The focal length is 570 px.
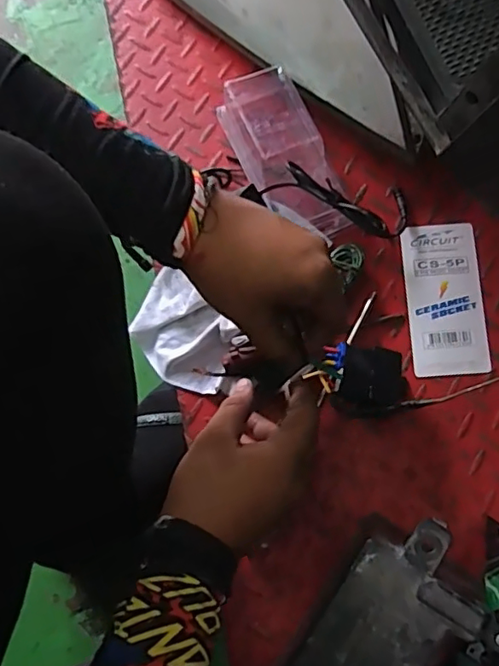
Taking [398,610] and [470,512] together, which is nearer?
[398,610]

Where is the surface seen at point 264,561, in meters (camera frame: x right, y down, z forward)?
(0.014, 0.195, 0.468)

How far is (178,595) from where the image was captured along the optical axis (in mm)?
331

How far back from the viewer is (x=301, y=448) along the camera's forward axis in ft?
1.251

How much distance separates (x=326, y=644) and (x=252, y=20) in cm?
57.0

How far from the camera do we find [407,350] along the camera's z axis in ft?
1.653

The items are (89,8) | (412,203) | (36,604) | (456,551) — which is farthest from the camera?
(89,8)

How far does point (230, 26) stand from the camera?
2.015 ft

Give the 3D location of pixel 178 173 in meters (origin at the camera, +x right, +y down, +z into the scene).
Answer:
(-0.037, -0.089, 0.346)

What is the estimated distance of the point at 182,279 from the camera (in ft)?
1.810

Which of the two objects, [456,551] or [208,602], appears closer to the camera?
[208,602]

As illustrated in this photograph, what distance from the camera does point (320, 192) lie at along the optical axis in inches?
20.95

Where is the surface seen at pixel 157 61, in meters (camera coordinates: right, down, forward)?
(-0.089, -0.278, 0.644)

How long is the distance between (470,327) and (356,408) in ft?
0.483

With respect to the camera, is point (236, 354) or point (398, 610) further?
point (236, 354)

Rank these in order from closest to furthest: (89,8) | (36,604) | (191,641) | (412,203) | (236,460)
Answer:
(191,641) < (236,460) < (412,203) < (36,604) < (89,8)

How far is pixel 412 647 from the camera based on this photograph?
0.340 metres

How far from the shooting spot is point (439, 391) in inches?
19.27

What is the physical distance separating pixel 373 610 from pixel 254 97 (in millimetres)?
487

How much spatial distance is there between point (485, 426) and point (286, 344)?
211 millimetres

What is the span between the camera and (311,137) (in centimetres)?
53.6

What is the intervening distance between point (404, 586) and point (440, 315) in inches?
10.03

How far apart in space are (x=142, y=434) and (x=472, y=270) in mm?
373
